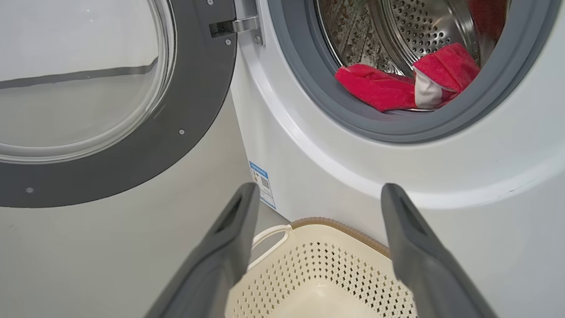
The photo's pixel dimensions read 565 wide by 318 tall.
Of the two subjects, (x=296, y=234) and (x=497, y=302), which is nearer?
(x=497, y=302)

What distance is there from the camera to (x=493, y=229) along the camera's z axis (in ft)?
0.939

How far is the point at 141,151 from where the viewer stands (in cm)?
46.0

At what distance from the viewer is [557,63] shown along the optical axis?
0.202 metres

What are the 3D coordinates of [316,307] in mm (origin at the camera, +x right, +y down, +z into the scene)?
(56, 245, 514)

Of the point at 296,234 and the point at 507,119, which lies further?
the point at 296,234

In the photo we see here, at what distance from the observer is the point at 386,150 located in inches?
14.78

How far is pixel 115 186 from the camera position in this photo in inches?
18.45

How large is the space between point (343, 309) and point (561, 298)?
31.0 centimetres

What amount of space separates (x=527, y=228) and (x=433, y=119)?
0.131 meters

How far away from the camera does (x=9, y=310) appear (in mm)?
585

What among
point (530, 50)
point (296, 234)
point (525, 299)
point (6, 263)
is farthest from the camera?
point (6, 263)

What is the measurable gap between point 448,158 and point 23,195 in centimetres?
51.7

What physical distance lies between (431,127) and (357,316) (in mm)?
337

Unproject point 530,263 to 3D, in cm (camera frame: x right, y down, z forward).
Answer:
(23.4, 10.0, 27.2)

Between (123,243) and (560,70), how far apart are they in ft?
2.567

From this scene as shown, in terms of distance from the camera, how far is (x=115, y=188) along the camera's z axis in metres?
0.470

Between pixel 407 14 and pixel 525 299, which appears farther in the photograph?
pixel 407 14

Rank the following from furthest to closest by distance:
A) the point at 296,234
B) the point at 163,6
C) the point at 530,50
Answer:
1. the point at 296,234
2. the point at 163,6
3. the point at 530,50

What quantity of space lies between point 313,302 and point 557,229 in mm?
382

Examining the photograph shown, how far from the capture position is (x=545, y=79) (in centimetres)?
21.3

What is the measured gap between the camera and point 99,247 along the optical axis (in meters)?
0.696

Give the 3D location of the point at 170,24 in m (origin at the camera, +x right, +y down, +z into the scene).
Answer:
(-0.143, -0.173, 0.391)
